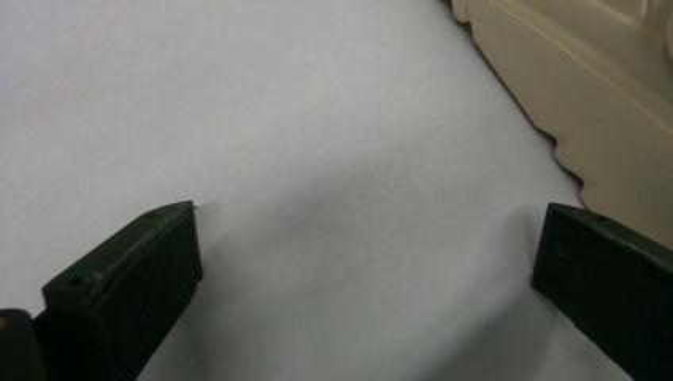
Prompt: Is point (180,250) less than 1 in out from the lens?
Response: No.

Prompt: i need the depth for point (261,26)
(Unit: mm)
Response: I'd estimate 143 mm.

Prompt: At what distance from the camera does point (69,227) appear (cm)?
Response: It's roughly 10.7 cm from the lens.

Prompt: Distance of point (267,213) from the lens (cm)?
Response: The depth is 10.9 cm.

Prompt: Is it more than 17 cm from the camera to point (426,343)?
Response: No.

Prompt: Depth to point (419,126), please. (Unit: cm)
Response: It's about 12.2 cm away.

